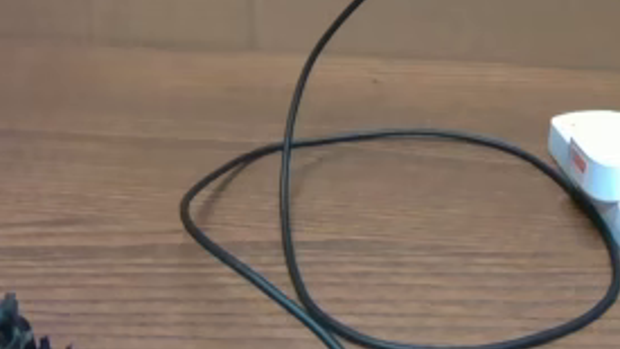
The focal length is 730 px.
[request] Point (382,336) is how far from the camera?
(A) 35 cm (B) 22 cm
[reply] A
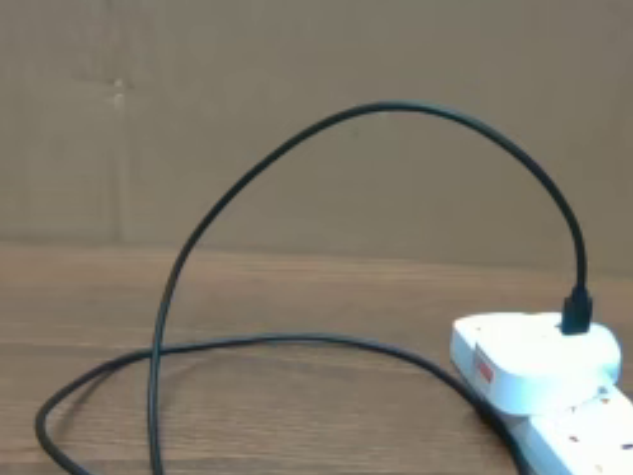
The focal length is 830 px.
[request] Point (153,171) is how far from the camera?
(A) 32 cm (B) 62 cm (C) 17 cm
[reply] B
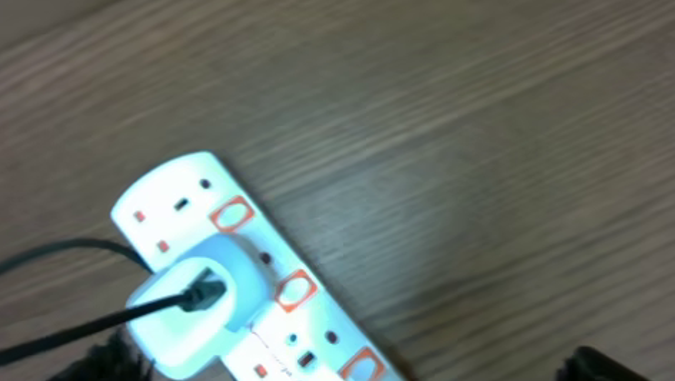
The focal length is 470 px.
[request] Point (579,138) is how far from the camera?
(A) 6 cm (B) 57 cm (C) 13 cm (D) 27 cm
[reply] D
